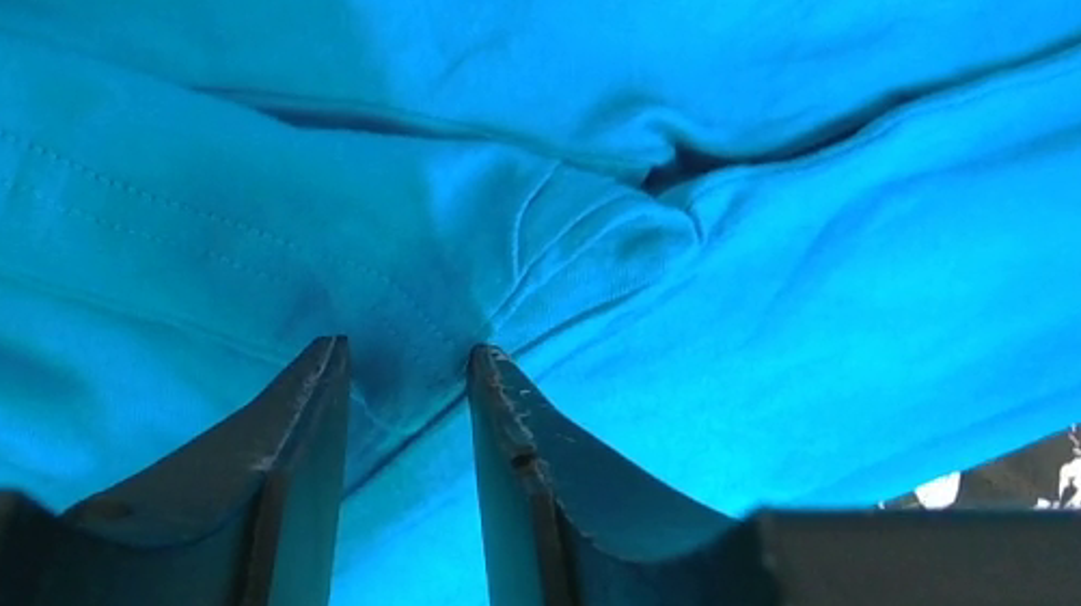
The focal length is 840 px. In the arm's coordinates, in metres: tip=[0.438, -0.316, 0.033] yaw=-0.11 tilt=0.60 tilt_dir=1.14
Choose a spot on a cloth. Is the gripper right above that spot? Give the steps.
Cloth: pixel (663, 65)
Where the gripper would land: (403, 355)
Error right in the image ≈ 0.048 m
Error up in the image ≈ 0.052 m
Image right, in the arm's axes = (cos(yaw), sin(yaw)) = (cos(-0.11), sin(-0.11)) = (0.994, -0.110)
Image up, in the arm's axes = (-sin(yaw), cos(yaw)) = (0.110, 0.994)
Move = error right · image right + error up · image up = 0.048 · (0.994, -0.110) + 0.052 · (0.110, 0.994) = (0.053, 0.046) m
Goal = tip + move = (0.438, -0.316) + (0.053, 0.046) = (0.491, -0.270) m
Length of the move = √(0.053² + 0.046²) = 0.070 m
Lined up (within 0.02 m)? 0.070 ≥ 0.02, so no
